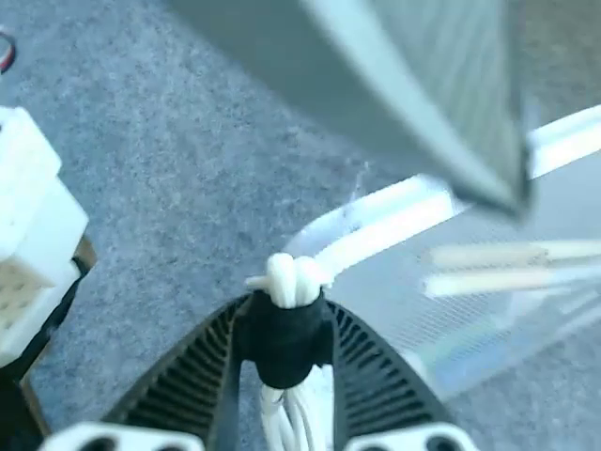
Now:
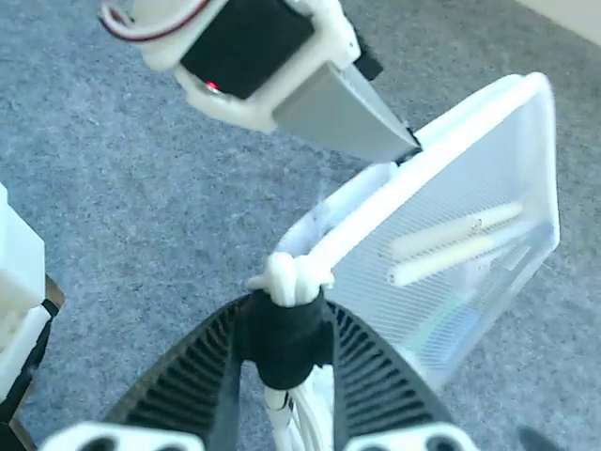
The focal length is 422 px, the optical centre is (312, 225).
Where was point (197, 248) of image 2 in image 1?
[240, 229]
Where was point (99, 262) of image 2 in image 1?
[137, 227]
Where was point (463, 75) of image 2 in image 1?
[561, 86]
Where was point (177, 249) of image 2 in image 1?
[220, 227]
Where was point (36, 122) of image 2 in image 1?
[97, 65]
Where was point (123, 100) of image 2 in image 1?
[190, 55]
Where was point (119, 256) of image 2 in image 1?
[159, 224]
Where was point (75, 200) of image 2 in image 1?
[124, 155]
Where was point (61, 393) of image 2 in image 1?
[76, 360]
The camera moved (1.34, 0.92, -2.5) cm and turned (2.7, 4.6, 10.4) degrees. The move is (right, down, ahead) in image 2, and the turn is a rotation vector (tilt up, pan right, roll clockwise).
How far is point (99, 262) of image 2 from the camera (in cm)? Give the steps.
In image 1: (137, 227)
Lens distortion: small
Without the rotation = (137, 227) rotated by (-2.7, -4.6, -10.4) degrees = (101, 283)
Disparity in y = 283 - 262 = 21 px
Pixels from centre = 283 - 225 = 58 px
Depth = (focal length × move down - pixels from centre × move ahead) / disparity = (422 × 0.92 - 58 × (-2.5)) / 21 = (388.24 - (-145)) / 21 = 533.24 / 21 = 25.4 cm
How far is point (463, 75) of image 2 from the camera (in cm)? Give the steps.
In image 1: (561, 86)
Lens distortion: small
Without the rotation = (561, 86) rotated by (-2.7, -4.6, -10.4) degrees = (489, 76)
Disparity in x = 489 - 463 = 26 px
Pixels from centre = 489 - 312 = 177 px
Depth = (focal length × move right - pixels from centre × move ahead) / disparity = (422 × 1.34 - 177 × (-2.5)) / 26 = (565.48 - (-442.5)) / 26 = 1007.98 / 26 = 38.8 cm
